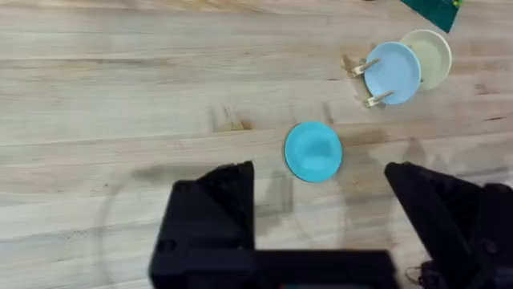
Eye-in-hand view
The real-world width of the turquoise plate is close to 7 cm.
The z-distance from the camera to the turquoise plate is 33 cm.
